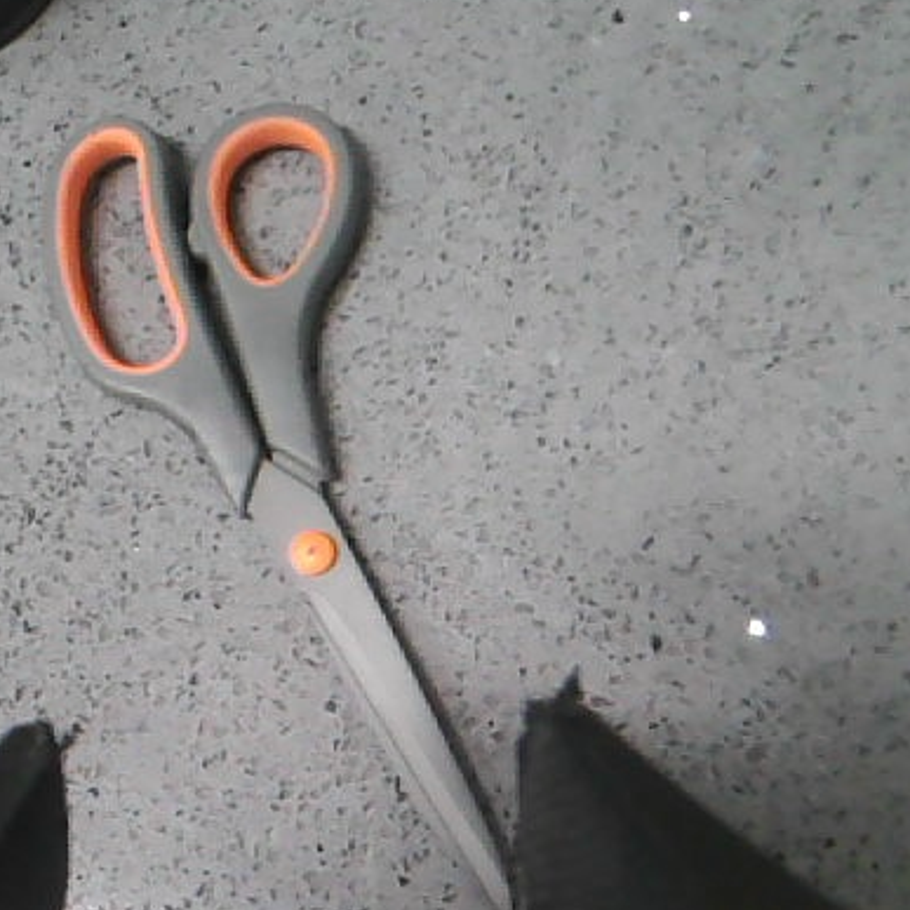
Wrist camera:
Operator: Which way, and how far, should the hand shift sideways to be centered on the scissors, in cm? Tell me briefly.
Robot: For the scissors: 1.3 centimeters left.
